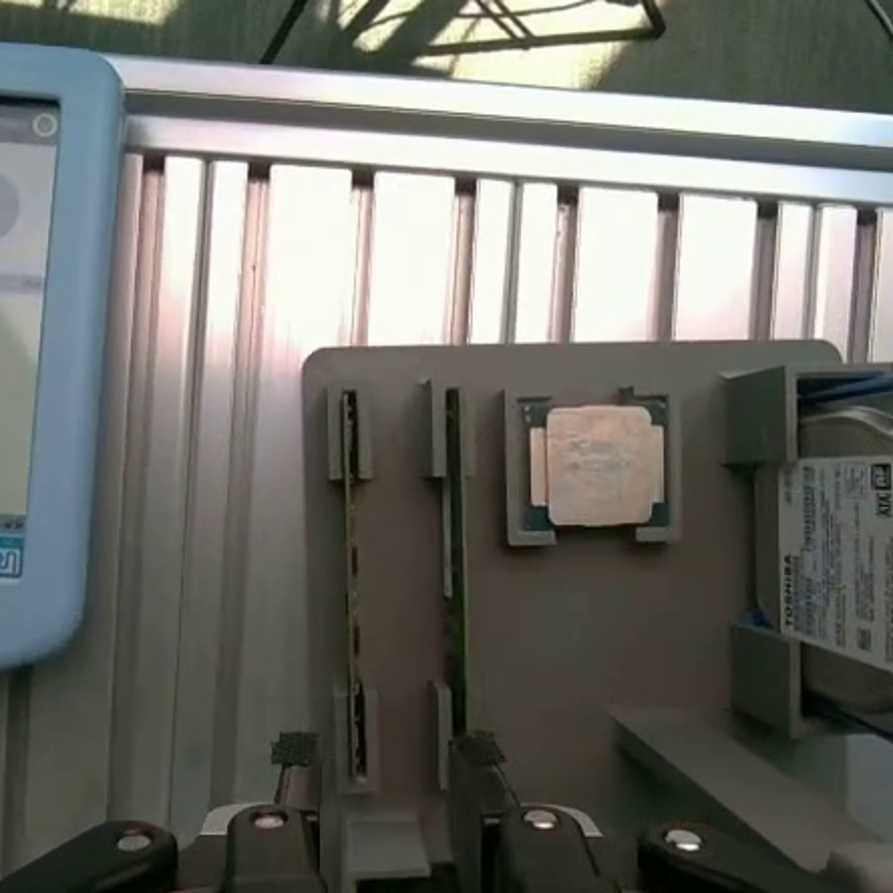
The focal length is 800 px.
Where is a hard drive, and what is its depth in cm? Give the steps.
Location: (873, 523)
Edge pixels: (871, 381), (871, 729)
Size in the image = 729 - 381 = 348 px
Actual size ≈ 10.6 cm
Distance from the camera = focal length × actual size / size in the image = 800 × 10.6 / 348 = 24.4 cm
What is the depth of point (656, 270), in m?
0.308
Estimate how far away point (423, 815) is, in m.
0.297
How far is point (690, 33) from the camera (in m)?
1.143
